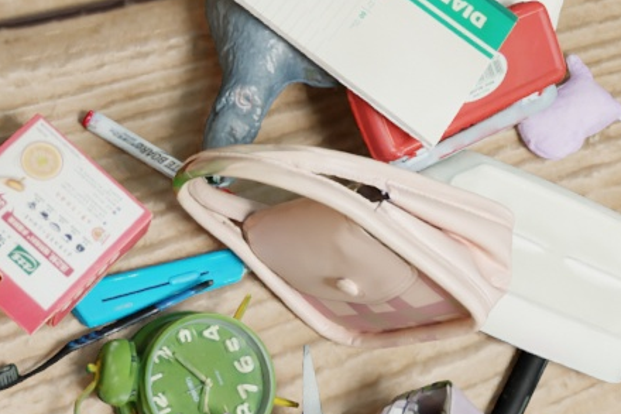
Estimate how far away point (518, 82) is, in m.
1.012
